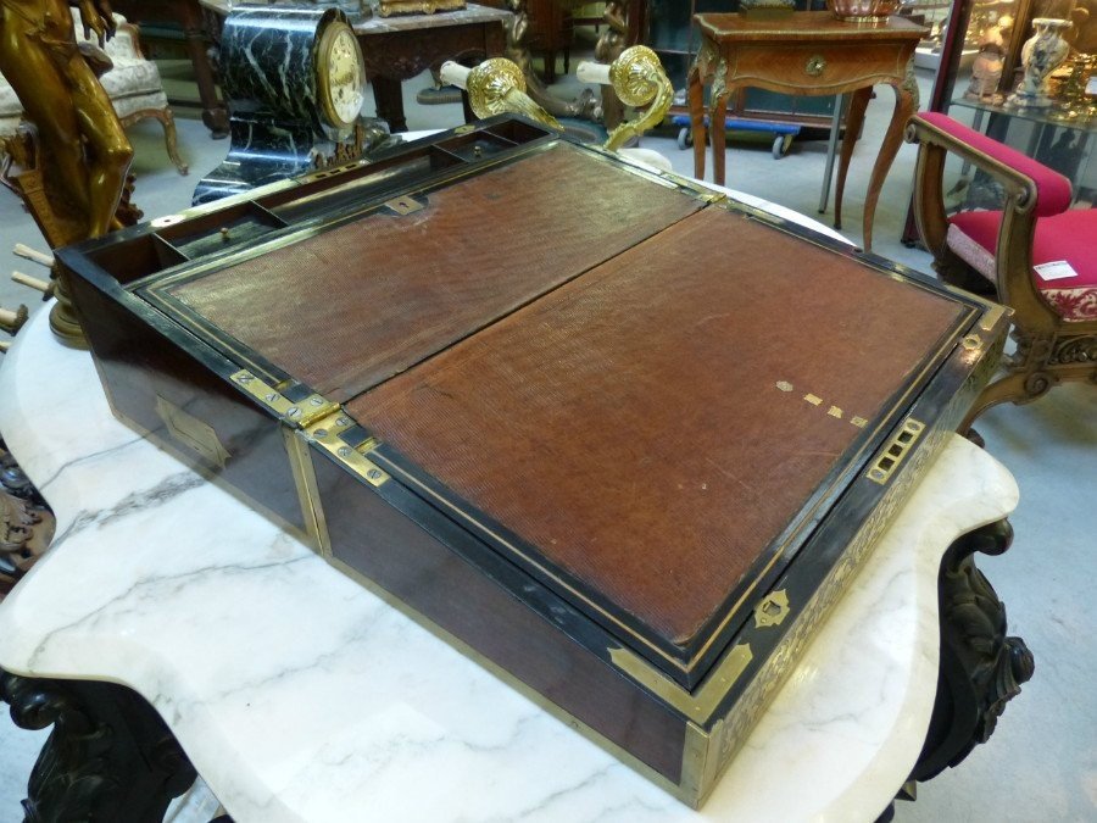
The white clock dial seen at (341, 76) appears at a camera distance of 1174 mm.
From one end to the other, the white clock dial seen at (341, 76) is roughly 109 mm.
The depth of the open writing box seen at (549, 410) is 688 mm.
